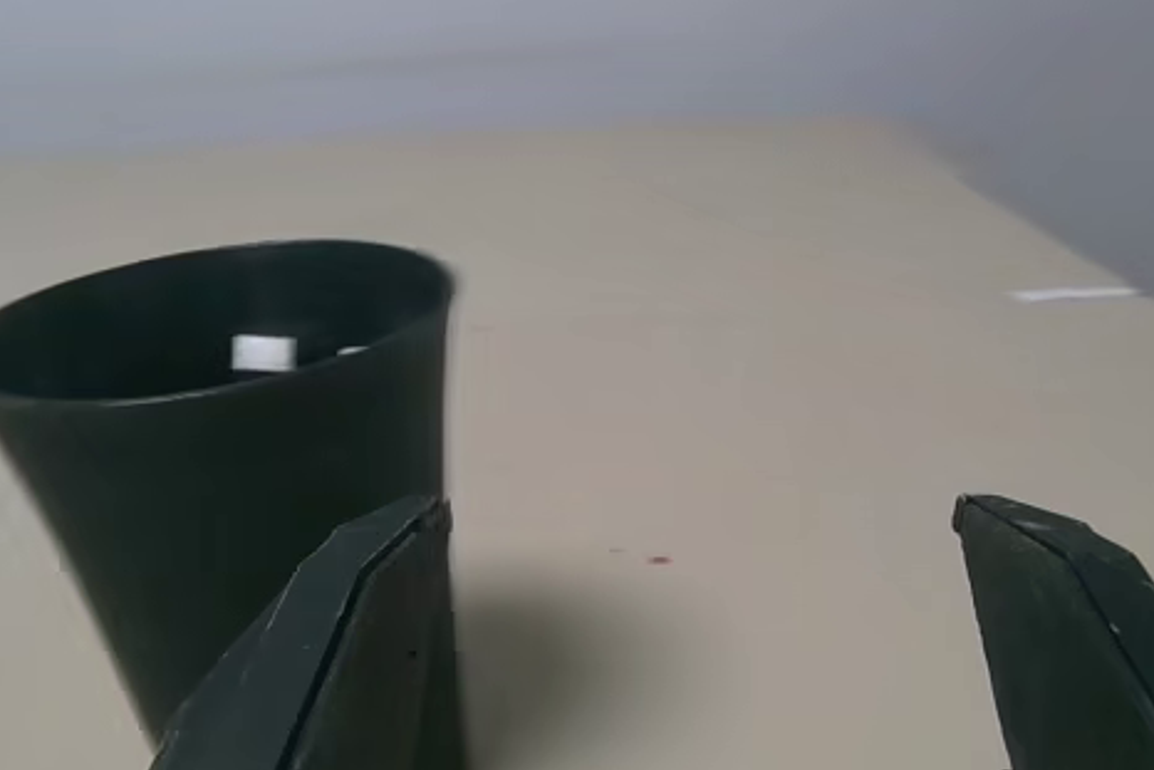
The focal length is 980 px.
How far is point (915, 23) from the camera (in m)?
1.099
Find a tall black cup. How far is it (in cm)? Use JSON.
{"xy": [186, 476], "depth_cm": 14.6}
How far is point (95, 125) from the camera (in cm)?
114.3
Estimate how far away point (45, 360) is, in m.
0.179
